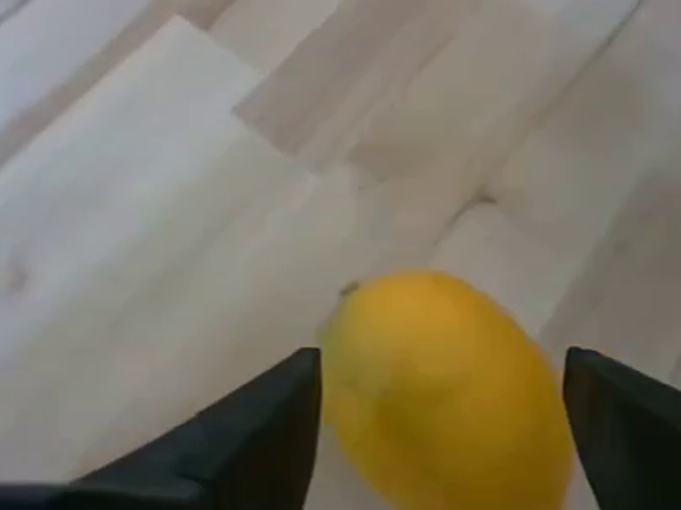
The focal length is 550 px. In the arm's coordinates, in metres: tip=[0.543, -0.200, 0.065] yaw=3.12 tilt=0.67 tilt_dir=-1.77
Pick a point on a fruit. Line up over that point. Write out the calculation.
Fruit: pixel (441, 408)
Where the gripper would land: (436, 375)
Error right in the image ~ 0.001 m
Error up in the image ~ -0.007 m
Image right, in the arm's axes = (cos(yaw), sin(yaw)) = (cos(3.12), sin(3.12)) = (-1.000, 0.022)
Image up, in the arm's axes = (-sin(yaw), cos(yaw)) = (-0.022, -1.000)
Move = error right * image right + error up * image up = 0.001 * (-1.000, 0.022) + (-0.007) * (-0.022, -1.000) = (-0.001, 0.007) m
Target = tip + move = (0.543, -0.200) + (-0.001, 0.007) = (0.542, -0.193) m
Distance to move = sqrt((-0.001)**2 + 0.007**2) = 0.007 m
Lined up before the move (within 0.02 m)? 0.007 < 0.02, so yes
